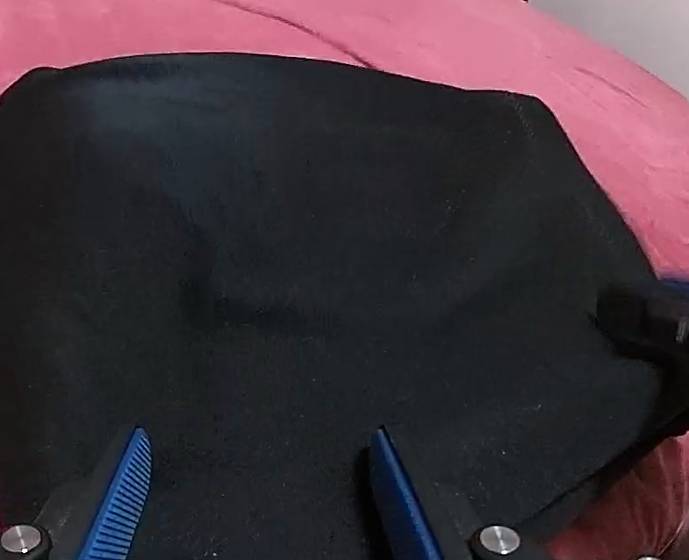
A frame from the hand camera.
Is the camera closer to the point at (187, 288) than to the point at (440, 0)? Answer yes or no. Yes.
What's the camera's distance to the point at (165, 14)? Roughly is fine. 48 centimeters.
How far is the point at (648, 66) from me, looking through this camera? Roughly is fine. 158 centimeters.
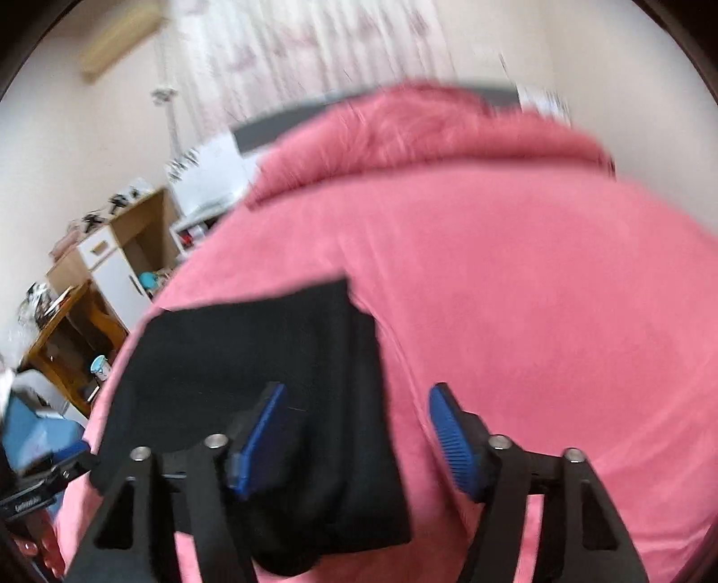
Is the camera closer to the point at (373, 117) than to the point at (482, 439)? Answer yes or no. No.
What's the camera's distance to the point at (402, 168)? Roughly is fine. 84 centimeters.
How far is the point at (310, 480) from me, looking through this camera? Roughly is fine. 15 centimeters.
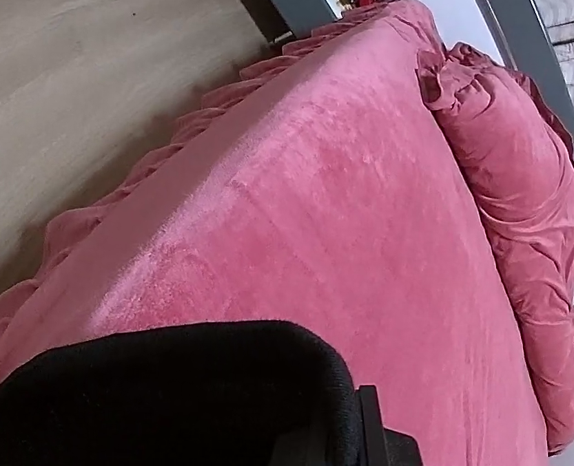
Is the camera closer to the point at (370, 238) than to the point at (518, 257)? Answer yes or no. Yes.
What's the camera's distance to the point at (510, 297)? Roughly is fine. 105 centimeters.
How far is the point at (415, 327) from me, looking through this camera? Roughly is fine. 47 centimeters.
